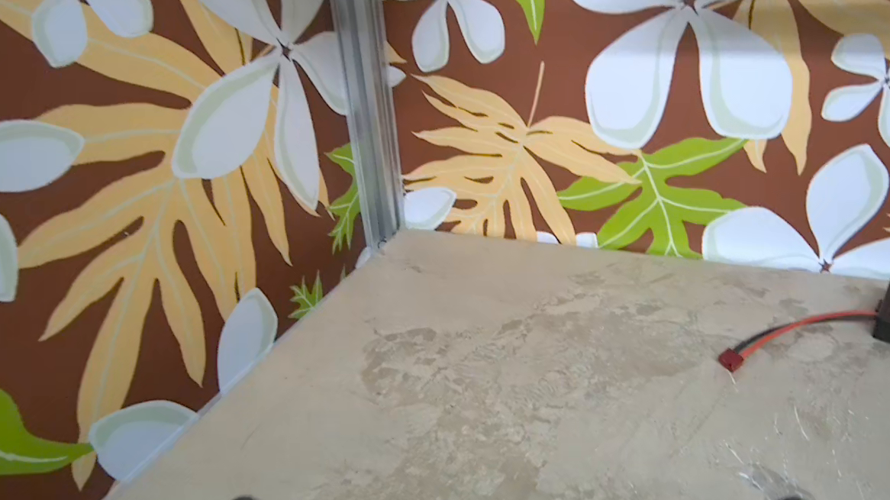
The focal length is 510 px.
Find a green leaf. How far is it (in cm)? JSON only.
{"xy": [659, 208], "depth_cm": 53.4}
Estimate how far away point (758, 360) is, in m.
0.368
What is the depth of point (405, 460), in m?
0.300
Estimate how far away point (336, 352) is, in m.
0.389
